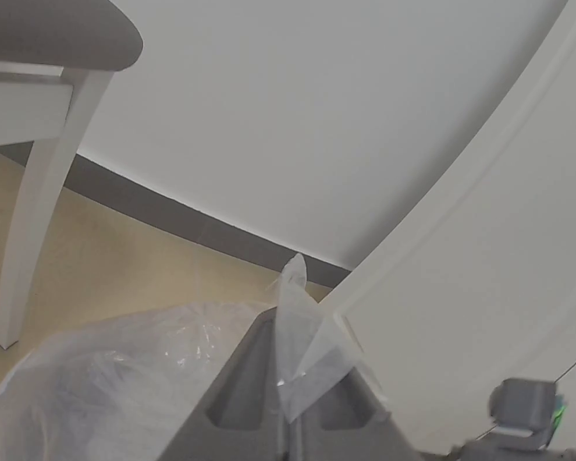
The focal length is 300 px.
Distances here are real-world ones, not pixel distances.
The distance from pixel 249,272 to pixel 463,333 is twenty-one inches.
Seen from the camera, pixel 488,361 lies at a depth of sixteen inches.
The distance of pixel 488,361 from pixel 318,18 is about twenty-six inches.
